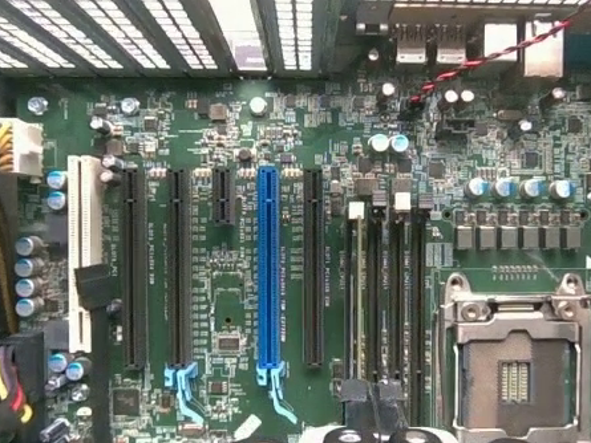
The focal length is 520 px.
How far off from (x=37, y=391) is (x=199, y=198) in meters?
0.112

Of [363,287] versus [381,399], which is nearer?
[381,399]

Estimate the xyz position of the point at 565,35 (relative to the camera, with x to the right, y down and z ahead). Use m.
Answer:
(0.122, -0.084, 0.228)

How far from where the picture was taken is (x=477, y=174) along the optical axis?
24.6 cm

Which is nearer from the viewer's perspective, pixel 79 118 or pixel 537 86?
pixel 537 86

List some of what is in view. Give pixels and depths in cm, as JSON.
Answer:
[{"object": "open processor socket", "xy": [517, 373], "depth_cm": 24.3}]

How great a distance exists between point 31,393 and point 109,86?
14.1cm

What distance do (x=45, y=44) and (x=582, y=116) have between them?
0.239m

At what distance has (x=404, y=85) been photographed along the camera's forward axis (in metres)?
0.246

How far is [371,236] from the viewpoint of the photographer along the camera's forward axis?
0.244 metres

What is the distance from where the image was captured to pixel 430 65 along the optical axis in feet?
0.786

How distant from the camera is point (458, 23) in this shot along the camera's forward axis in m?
0.226

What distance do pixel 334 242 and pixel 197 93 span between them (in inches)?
3.73

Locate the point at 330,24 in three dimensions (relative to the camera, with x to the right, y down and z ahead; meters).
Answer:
(0.013, -0.070, 0.187)

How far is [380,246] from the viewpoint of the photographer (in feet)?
0.799

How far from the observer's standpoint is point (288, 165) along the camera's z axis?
0.248 m

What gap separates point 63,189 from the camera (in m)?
0.245
